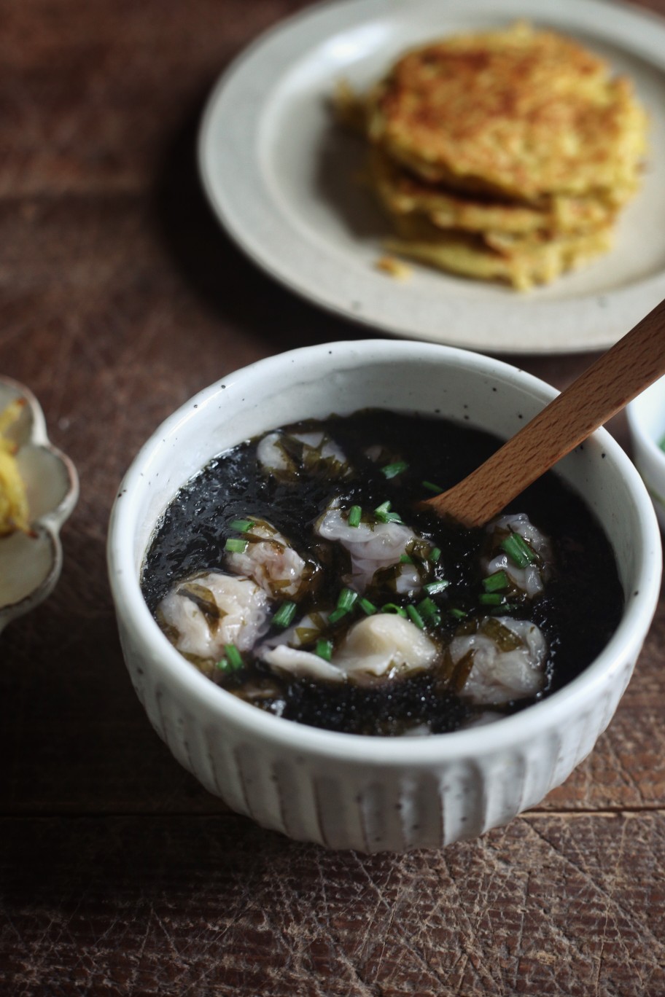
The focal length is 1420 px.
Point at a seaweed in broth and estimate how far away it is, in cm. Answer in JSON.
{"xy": [405, 598], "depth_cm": 33.8}
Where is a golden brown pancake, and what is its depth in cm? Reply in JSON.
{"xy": [501, 154], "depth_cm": 51.0}
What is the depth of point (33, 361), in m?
0.481
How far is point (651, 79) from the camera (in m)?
0.594
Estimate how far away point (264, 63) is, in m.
0.574
